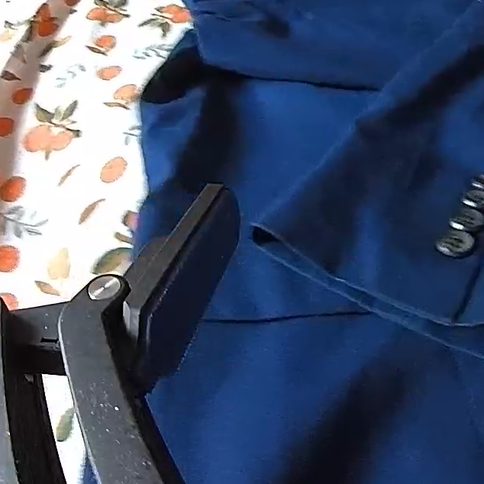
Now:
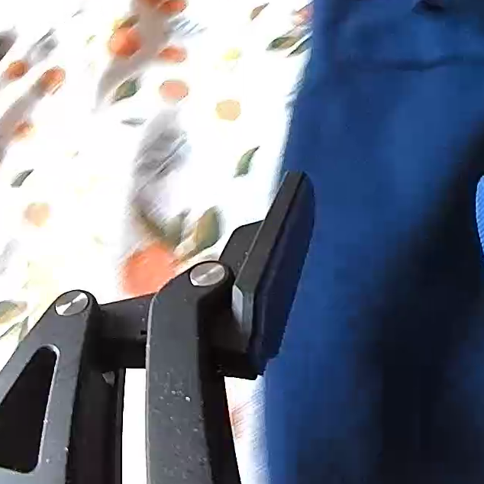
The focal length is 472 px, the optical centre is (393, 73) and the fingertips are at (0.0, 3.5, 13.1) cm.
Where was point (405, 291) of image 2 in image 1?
out of view
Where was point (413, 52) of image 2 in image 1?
[246, 302]
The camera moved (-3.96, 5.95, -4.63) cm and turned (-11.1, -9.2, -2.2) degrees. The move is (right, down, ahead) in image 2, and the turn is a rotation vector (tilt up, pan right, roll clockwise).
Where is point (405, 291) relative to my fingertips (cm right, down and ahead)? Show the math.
In image 1: out of view, so can't triangulate
Depth by eye: about 13.1 cm
Right of the camera: about 0.4 cm
Down from the camera: about 6.6 cm
Offset = (right, down, depth) - fingertips = (0.4, 6.6, 13.1) - (0.0, 3.5, 13.1) = (0.4, 3.1, 0.0) cm
Between the fingers? no
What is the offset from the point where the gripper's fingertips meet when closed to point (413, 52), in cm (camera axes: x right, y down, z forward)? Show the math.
In image 1: (246, 302)
Lens distortion: too large to triangulate
Depth by eye: about 21.6 cm
Right of the camera = (x - centre x) * depth / focal length = (413 - 393) * 21.6 / 472 = 0.9 cm
Down from the camera = (y - centre y) * depth / focal length = (52 - 73) * 21.6 / 472 = -1.0 cm
Offset = (right, down, depth) - fingertips = (0.9, -1.0, 21.6) - (0.0, 3.5, 13.1) = (0.9, -4.5, 8.5) cm
Between the fingers? no
